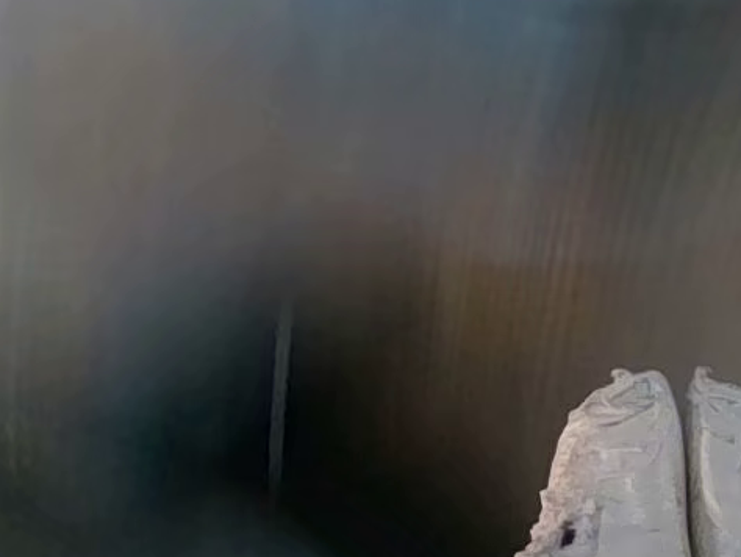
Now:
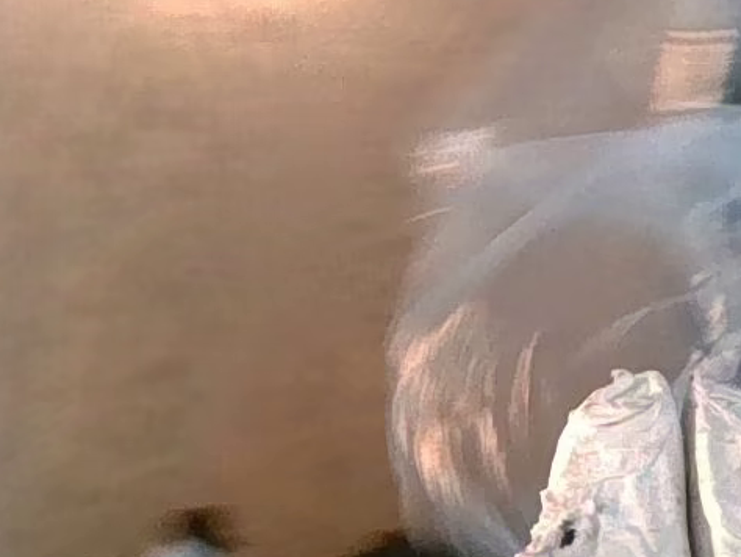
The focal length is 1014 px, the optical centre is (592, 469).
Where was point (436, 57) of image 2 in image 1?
out of view
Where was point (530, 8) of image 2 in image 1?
out of view
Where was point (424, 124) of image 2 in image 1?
out of view
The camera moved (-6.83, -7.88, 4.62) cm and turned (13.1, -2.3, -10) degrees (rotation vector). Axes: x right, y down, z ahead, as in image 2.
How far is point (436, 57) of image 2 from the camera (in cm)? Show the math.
In image 1: out of view, so can't triangulate
Estimated depth ≈ 46.9 cm
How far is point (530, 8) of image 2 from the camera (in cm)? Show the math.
In image 1: out of view, so can't triangulate
Estimated depth ≈ 45.0 cm
